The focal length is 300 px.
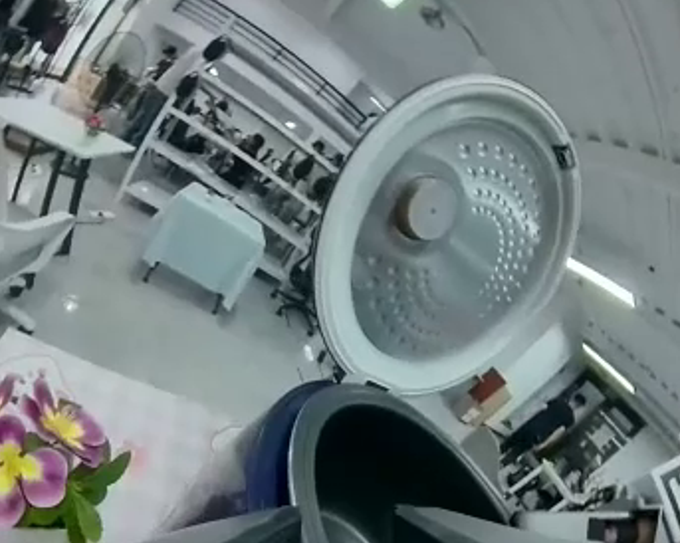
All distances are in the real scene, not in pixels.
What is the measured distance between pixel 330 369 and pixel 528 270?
252.4 cm

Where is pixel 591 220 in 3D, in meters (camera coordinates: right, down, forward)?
(2.604, -0.695, 2.734)

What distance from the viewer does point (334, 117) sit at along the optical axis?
3149 mm

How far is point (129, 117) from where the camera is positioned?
3325 mm

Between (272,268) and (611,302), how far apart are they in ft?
14.412

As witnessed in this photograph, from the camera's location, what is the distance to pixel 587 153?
198.5cm

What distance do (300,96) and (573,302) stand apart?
15.122 feet

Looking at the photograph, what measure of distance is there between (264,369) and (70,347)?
47.57 inches

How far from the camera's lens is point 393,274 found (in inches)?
8.87

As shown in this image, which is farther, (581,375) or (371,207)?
(581,375)

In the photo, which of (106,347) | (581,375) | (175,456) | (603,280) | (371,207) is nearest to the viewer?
(371,207)

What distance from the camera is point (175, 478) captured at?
24.8 centimetres

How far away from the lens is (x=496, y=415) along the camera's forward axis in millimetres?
4097

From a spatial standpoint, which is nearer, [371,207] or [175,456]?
[371,207]

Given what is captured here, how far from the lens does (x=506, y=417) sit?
13.340ft

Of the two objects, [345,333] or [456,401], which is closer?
[345,333]

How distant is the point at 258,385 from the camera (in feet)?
5.851

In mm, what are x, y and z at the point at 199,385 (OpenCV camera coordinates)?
(-761, 572, 1433)

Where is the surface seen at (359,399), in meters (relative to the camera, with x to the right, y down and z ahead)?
(0.012, 0.074, 0.164)

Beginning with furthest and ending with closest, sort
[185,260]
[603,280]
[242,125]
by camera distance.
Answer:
[242,125]
[603,280]
[185,260]

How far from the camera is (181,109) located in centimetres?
275.7

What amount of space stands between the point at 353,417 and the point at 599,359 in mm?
5536

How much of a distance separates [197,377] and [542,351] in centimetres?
474.9
